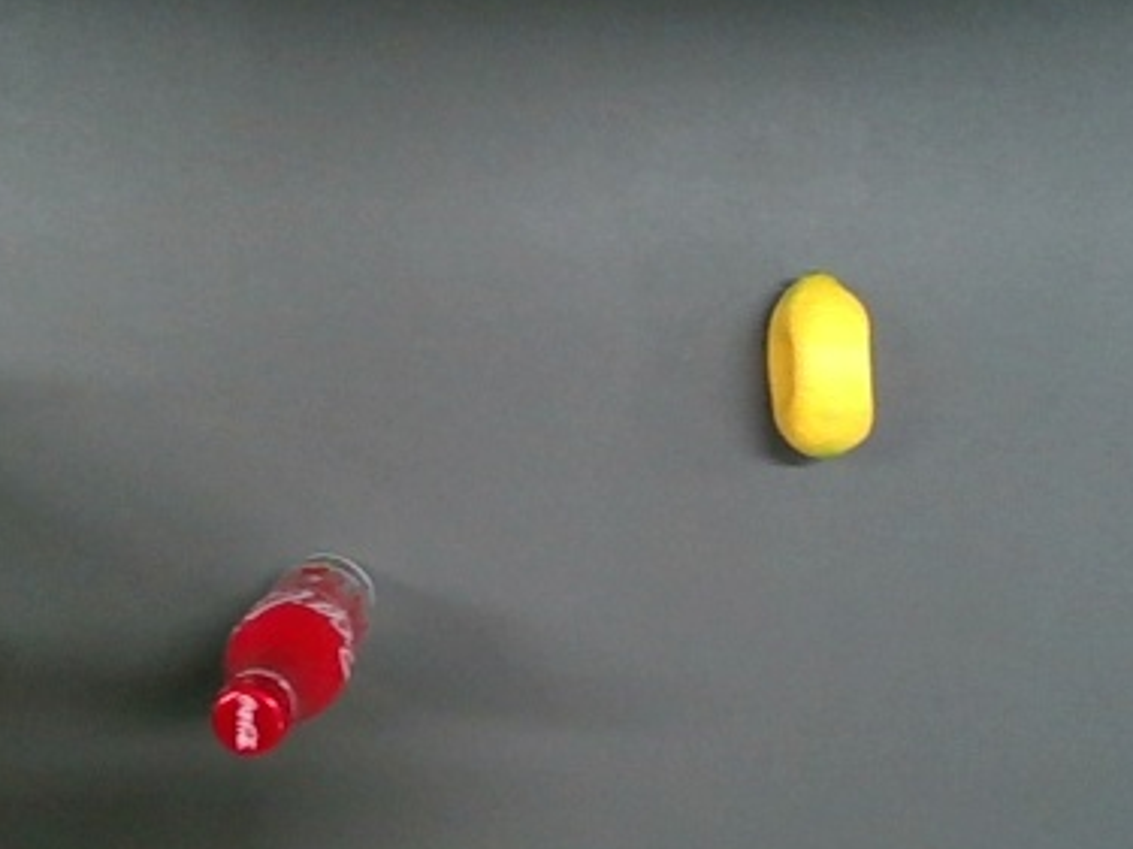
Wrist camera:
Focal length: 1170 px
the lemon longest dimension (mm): 88
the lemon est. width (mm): 54
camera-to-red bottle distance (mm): 458
